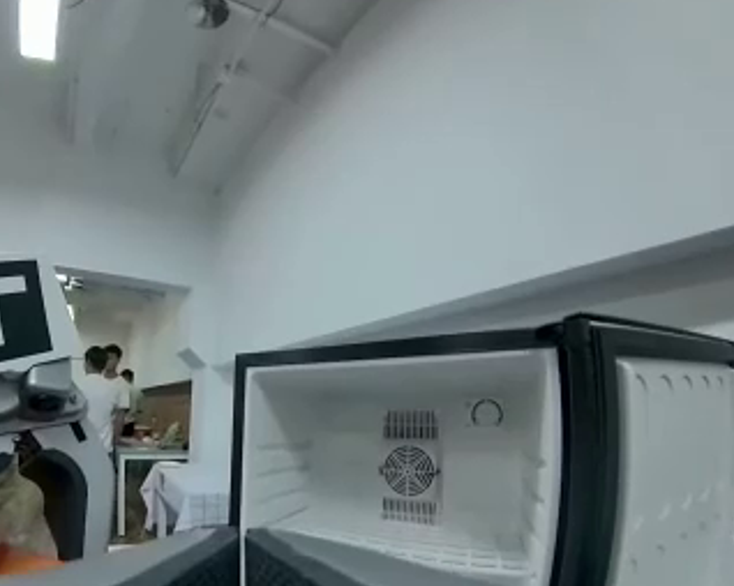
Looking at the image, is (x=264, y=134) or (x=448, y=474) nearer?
(x=448, y=474)

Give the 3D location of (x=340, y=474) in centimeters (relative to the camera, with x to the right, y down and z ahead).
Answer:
(-3.1, 31.2, 56.5)

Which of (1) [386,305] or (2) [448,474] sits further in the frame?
(1) [386,305]

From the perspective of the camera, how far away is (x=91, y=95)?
1.72 metres

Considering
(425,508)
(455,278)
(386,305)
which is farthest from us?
(386,305)

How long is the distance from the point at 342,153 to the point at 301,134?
45.9 cm

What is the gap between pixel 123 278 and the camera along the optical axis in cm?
204.7

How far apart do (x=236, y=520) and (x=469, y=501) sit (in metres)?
0.36

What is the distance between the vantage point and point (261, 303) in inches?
74.73

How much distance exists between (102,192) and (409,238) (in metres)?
2.25

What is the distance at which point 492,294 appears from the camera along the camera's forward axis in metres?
1.02

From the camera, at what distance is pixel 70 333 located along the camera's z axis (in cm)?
13.8

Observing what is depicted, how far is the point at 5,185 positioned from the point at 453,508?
2966 millimetres

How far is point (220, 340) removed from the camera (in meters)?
2.17

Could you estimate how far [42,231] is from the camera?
1693 millimetres

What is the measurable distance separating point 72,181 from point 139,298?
61.54 inches

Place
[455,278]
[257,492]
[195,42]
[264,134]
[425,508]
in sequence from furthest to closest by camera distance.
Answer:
[264,134] → [195,42] → [455,278] → [425,508] → [257,492]

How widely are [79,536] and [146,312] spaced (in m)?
3.62

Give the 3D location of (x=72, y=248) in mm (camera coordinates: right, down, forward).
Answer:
(-1920, -405, 1821)

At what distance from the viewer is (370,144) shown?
1.50 metres

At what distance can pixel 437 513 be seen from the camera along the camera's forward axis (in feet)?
1.67

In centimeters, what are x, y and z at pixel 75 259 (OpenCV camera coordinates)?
(-189.8, -31.9, 181.7)

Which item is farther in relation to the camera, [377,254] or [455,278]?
[377,254]
